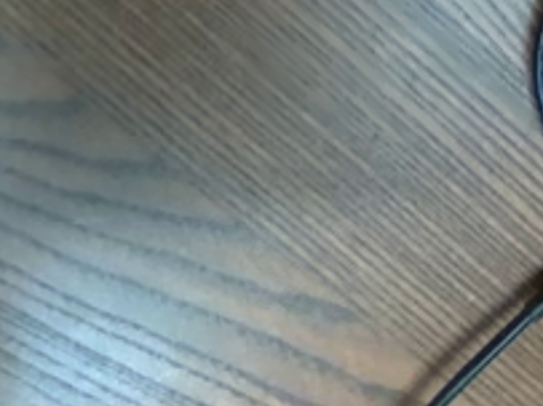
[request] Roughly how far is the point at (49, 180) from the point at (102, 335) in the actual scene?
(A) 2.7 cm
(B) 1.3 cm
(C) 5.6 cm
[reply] C
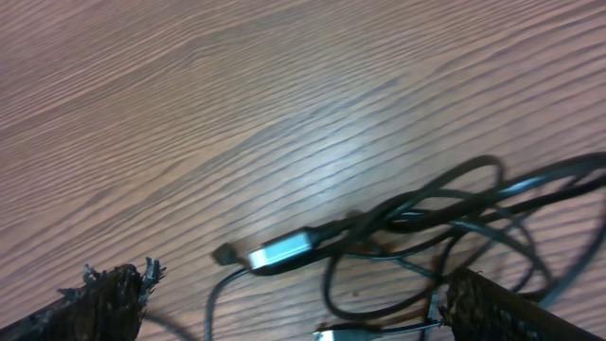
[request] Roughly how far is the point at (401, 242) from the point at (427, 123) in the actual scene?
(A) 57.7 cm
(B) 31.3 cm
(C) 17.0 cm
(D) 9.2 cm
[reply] D
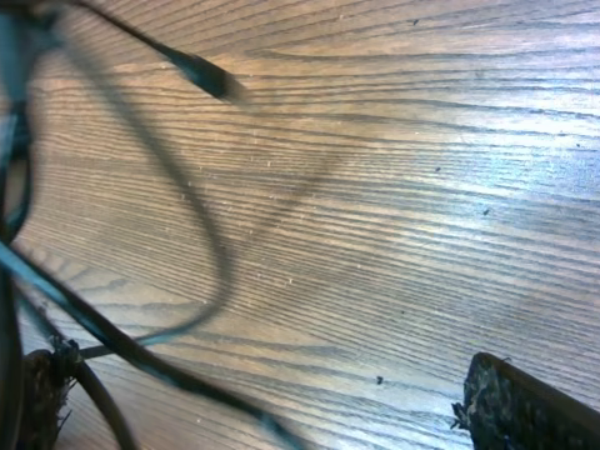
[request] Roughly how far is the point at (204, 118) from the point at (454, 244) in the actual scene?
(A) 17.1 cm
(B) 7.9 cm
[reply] A
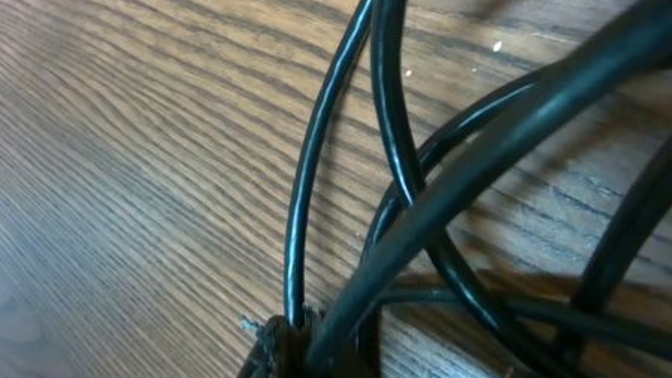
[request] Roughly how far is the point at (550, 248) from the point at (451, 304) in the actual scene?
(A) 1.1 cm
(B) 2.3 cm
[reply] B
